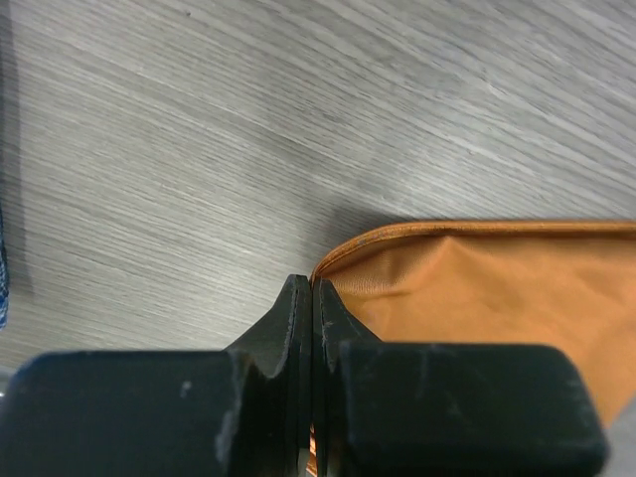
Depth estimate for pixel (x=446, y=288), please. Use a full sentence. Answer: The depth of pixel (x=446, y=288) is 18.7 centimetres.
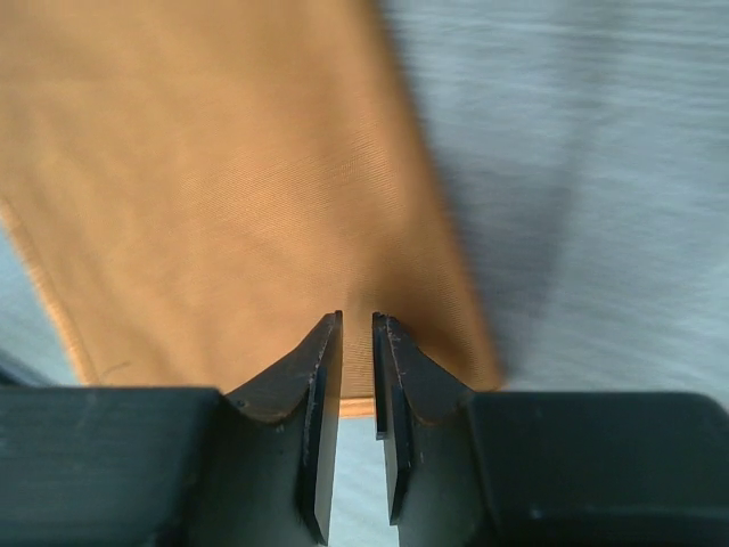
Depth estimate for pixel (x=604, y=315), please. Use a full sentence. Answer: The depth of pixel (x=604, y=315) is 12.4 centimetres.
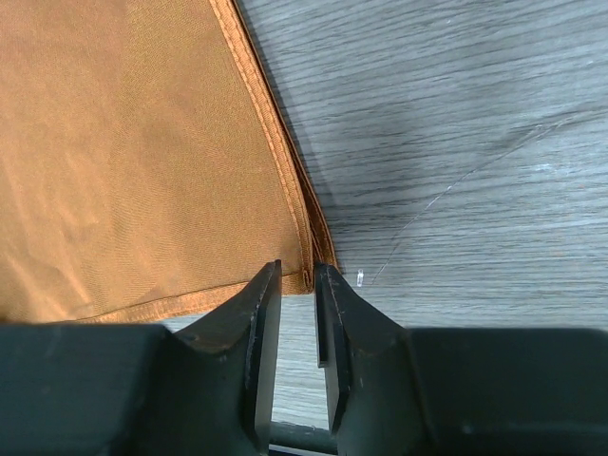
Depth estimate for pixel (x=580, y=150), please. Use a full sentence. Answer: The depth of pixel (x=580, y=150) is 11.5 centimetres.
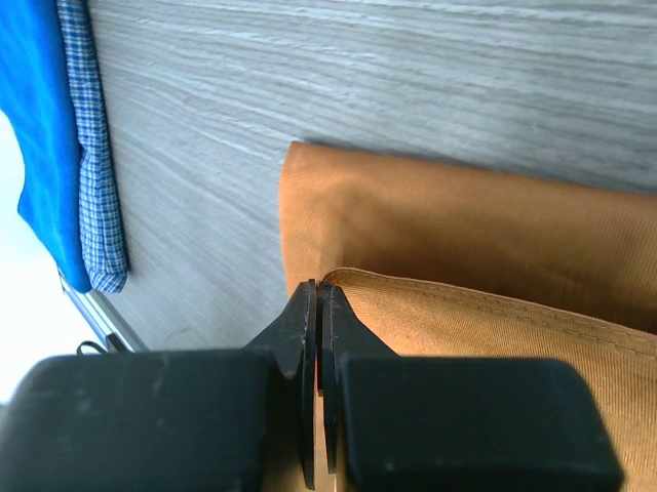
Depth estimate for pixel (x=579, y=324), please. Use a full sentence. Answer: The depth of pixel (x=579, y=324) is 10.1 centimetres.
